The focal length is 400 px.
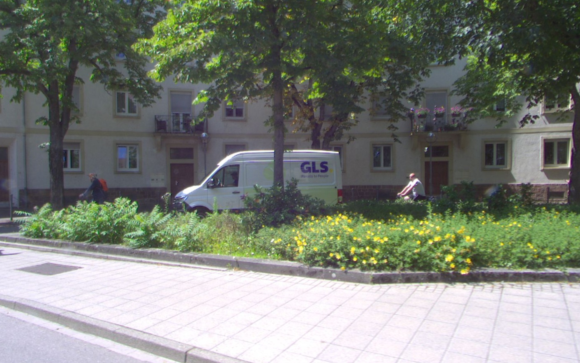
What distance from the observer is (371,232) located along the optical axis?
5829 mm

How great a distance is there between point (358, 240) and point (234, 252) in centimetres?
239

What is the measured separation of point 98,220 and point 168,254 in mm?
2611

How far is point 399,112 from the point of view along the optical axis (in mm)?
24806

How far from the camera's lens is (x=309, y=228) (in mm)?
6731

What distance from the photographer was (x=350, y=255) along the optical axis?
18.6 feet

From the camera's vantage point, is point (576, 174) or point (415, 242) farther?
point (576, 174)

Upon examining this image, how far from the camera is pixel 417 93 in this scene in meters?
9.89

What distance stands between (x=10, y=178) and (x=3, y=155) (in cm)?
122

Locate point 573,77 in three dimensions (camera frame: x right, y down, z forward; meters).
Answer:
(6.56, -2.31, 9.74)

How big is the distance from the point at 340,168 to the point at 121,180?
14.1 meters

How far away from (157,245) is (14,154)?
1721 cm

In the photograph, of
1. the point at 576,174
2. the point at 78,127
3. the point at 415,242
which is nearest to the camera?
the point at 415,242

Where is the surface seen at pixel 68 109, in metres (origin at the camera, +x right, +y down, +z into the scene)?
(-10.16, -3.17, 18.07)

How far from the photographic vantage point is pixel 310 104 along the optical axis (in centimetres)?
2162

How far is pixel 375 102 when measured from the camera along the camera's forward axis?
25039mm

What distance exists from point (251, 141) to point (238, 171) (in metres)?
9.62

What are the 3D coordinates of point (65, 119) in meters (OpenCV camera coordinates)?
(-10.31, -2.74, 18.05)

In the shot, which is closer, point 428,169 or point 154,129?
point 154,129

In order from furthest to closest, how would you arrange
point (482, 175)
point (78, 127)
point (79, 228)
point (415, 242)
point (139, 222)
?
1. point (482, 175)
2. point (78, 127)
3. point (79, 228)
4. point (139, 222)
5. point (415, 242)

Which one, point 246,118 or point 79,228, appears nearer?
point 79,228

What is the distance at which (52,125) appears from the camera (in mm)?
17705

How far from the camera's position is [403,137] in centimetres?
2480
